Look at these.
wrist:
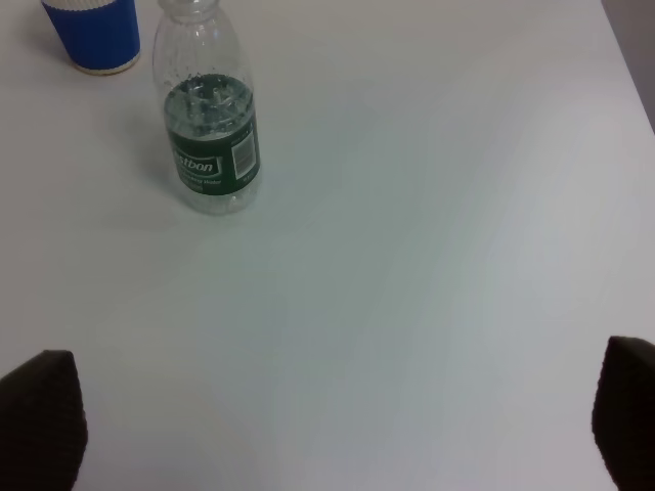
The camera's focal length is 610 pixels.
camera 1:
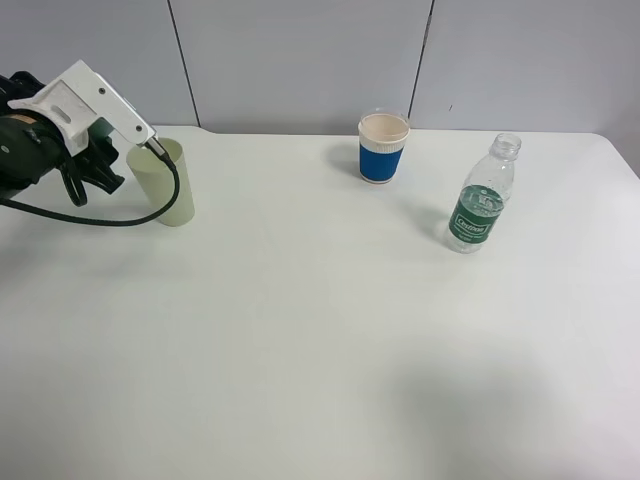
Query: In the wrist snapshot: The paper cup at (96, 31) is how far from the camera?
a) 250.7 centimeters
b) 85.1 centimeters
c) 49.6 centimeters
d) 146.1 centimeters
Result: c) 49.6 centimeters
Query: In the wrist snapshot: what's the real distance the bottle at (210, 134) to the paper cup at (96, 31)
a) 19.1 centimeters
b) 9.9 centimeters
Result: a) 19.1 centimeters
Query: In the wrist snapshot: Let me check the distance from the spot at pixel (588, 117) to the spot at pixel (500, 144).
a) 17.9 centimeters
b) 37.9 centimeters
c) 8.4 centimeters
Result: c) 8.4 centimeters
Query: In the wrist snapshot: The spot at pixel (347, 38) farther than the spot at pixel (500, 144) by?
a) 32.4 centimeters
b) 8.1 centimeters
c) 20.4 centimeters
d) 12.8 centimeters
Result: b) 8.1 centimeters
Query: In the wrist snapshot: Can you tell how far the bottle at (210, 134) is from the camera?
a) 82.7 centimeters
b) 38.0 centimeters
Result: b) 38.0 centimeters
